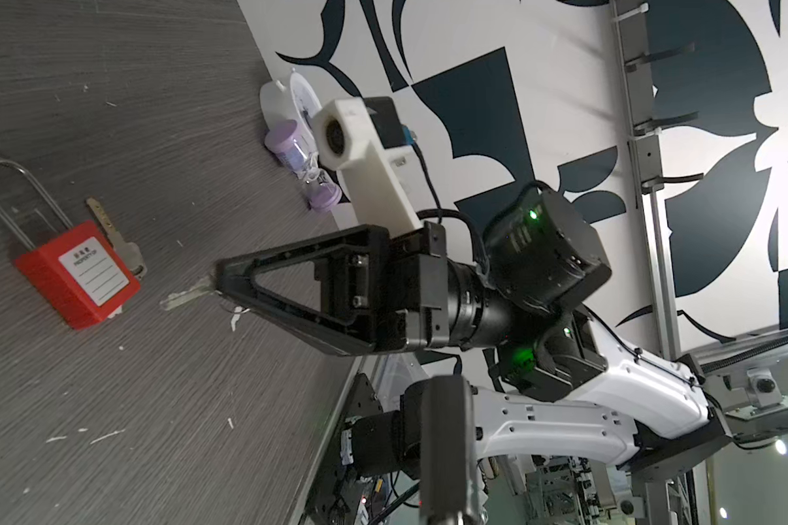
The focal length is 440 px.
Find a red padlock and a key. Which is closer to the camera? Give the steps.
Red padlock: at (73, 268), depth ~ 23.8 cm
Key: at (125, 249), depth ~ 29.2 cm
Depths: 23.8 < 29.2
Closer: red padlock
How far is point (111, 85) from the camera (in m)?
0.314
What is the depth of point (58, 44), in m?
0.283
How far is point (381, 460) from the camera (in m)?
0.468
